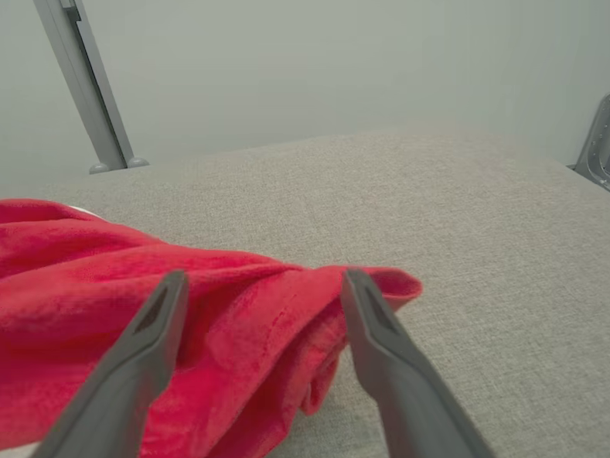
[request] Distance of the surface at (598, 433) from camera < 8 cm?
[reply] No.
